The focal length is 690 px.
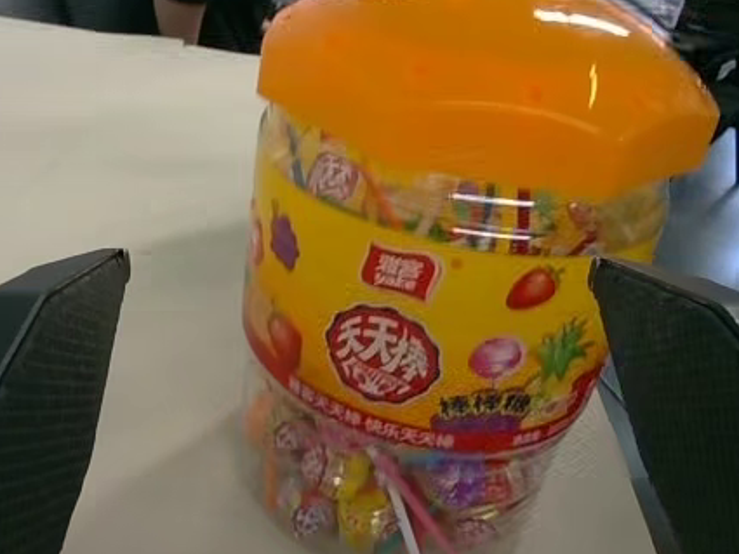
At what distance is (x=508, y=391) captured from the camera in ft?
0.656

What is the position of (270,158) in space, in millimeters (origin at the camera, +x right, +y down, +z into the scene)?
(-29, -35, 199)

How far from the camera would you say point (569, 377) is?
0.208 metres

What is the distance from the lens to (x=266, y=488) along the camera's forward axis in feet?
0.880

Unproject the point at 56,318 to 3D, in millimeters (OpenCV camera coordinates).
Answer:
(-34, 5, 73)

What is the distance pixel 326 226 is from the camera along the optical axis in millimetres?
184

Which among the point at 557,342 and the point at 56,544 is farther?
the point at 557,342

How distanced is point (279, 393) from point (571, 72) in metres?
0.140

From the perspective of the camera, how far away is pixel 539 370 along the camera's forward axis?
7.80 inches

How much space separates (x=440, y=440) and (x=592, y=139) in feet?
0.324

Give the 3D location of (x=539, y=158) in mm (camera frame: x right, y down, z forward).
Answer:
(39, -28, 161)

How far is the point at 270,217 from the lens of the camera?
0.203 m

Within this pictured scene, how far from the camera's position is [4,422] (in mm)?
62

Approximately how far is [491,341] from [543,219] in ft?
0.120

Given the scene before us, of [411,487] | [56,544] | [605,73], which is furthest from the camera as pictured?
[411,487]

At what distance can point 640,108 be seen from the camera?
0.530 feet

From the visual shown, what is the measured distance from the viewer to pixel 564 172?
16.2 cm

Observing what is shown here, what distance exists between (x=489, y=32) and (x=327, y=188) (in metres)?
0.057

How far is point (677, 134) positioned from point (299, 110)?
95mm

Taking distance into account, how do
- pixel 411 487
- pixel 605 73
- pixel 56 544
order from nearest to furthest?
pixel 56 544
pixel 605 73
pixel 411 487

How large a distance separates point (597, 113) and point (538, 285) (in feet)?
0.149

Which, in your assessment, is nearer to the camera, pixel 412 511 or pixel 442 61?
pixel 442 61
